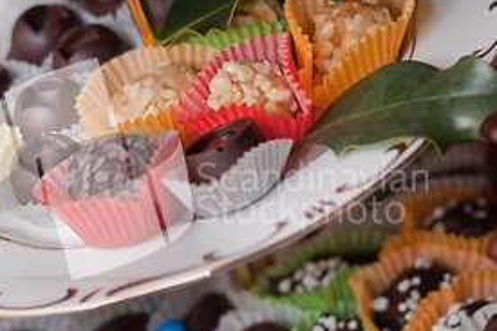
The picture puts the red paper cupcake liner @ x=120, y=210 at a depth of 0.43 meters.
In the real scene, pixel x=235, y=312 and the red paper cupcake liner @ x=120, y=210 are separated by 0.11 meters, point to point.
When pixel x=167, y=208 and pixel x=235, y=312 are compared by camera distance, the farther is pixel x=235, y=312.
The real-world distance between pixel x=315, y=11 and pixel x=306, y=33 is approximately 0.01 meters.
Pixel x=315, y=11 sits 0.49 meters from the camera.
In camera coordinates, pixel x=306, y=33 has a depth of 0.48 meters.
